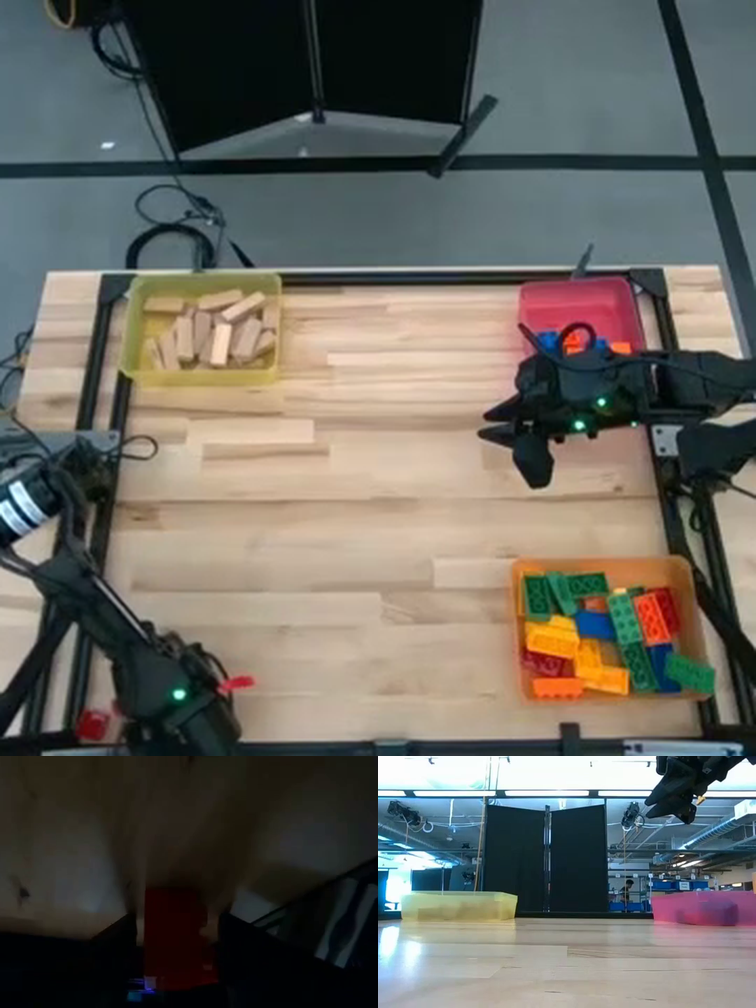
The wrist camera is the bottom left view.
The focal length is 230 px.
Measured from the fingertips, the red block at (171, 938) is 1.2 inches away.
